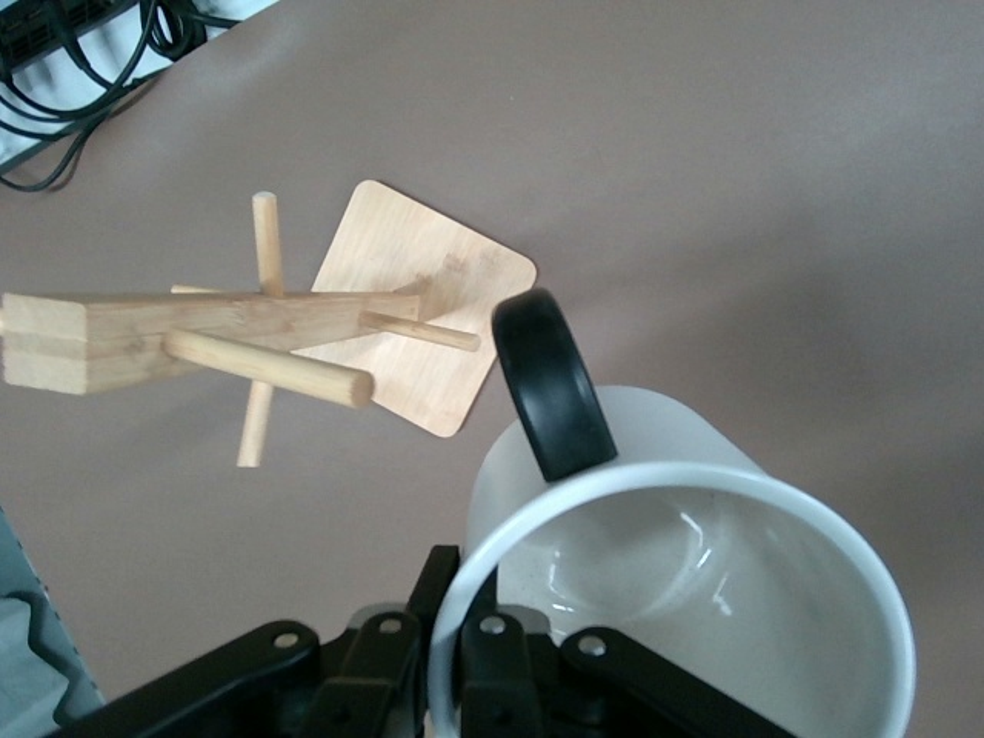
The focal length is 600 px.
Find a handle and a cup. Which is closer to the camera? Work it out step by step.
Handle: at (548, 380), depth ≈ 11.4 cm
Cup: at (620, 515), depth ≈ 19.3 cm
Comparison: 11.4 < 19.3
Closer: handle
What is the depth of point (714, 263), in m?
0.449
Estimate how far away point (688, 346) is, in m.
0.460
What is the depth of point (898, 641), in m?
0.116
